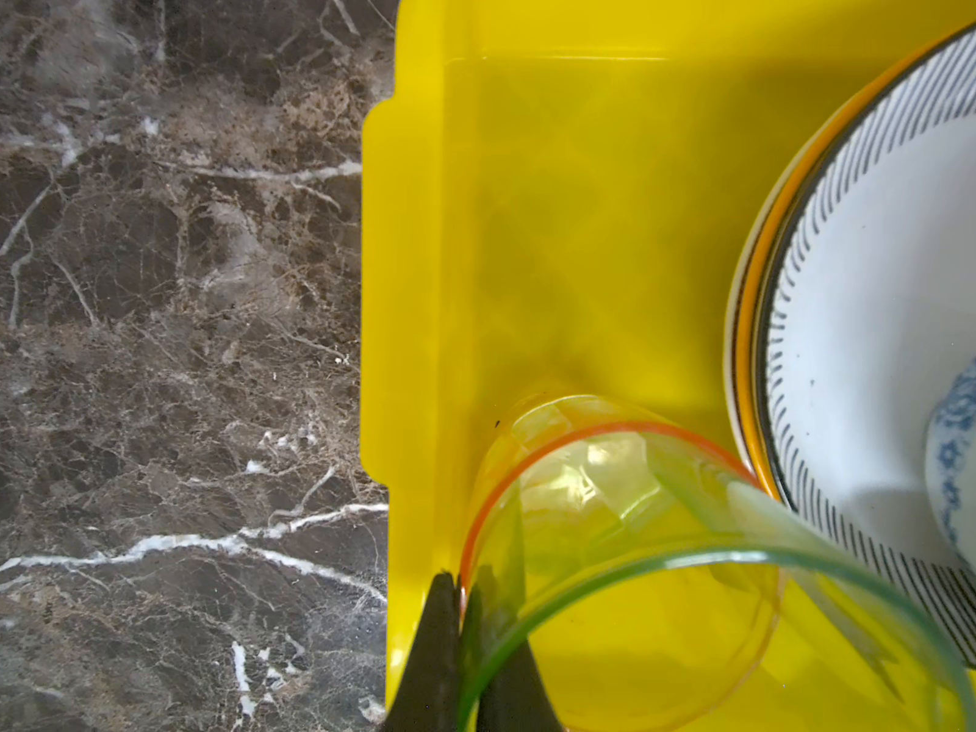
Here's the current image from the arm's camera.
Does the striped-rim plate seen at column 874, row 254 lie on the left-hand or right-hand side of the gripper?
From the hand's current position, the striped-rim plate seen at column 874, row 254 is to the right.
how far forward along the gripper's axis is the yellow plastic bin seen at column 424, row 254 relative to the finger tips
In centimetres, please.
Depth-wise, along the approach, the yellow plastic bin seen at column 424, row 254 lies in front of the fingers by 4.0 cm.
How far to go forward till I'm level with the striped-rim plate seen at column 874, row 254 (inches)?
The striped-rim plate seen at column 874, row 254 lies ahead of the gripper tips, along the gripper axis, by 3.6 in.
